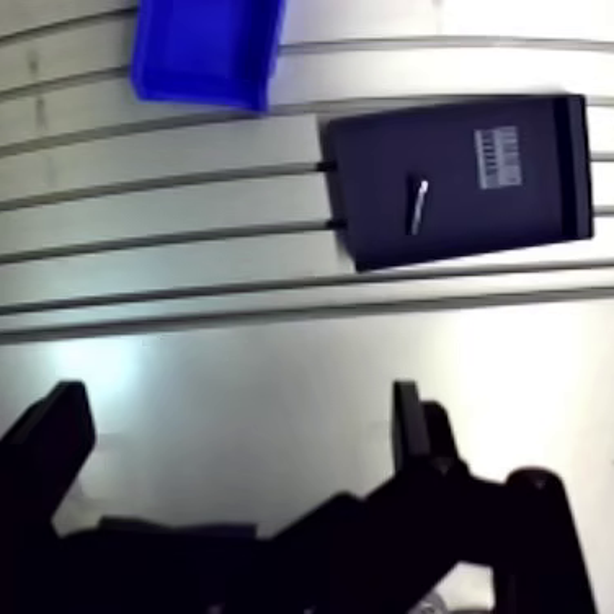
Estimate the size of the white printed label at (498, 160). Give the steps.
Actual size: about 5.0 cm
Edges: (495, 128), (501, 187)
Size in the image = sqrt((501 - 495)^2 + (187 - 128)^2) = 59 px
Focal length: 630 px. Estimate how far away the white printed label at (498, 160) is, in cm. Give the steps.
Distance from the camera = focal length * actual size / size in the image = 630 * 5.0 / 59 = 53.4 cm
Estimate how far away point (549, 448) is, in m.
0.603
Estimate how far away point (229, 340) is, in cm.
54.9
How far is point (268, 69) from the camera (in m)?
0.409
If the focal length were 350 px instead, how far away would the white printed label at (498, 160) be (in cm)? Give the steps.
Distance from the camera = focal length * actual size / size in the image = 350 * 5.0 / 59 = 29.7 cm
